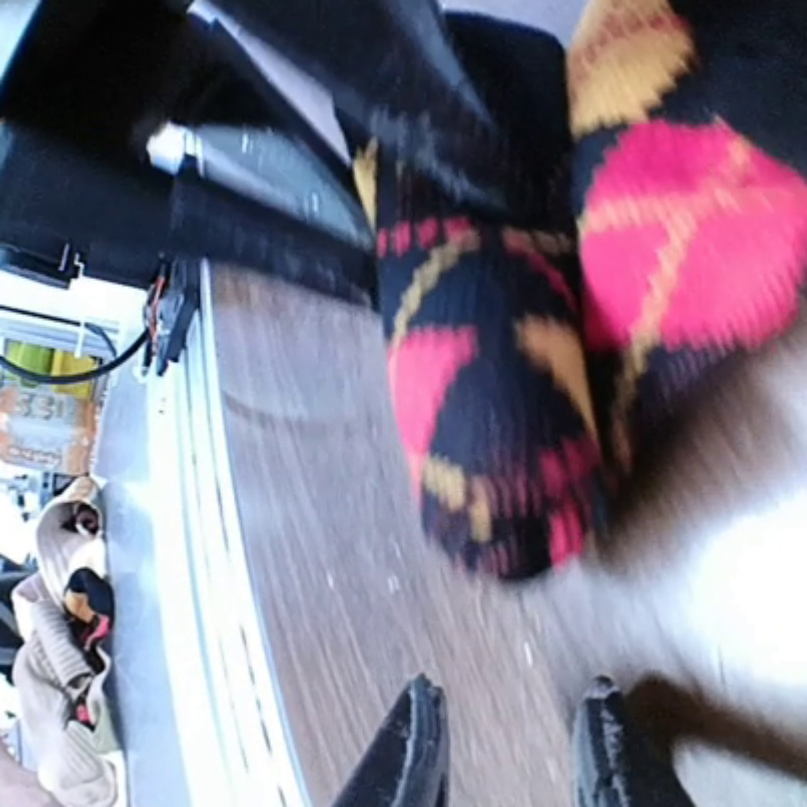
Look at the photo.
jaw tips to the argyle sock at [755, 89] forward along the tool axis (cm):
3.2
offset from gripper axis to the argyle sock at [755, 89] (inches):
right by 1.4 / up by 3.3
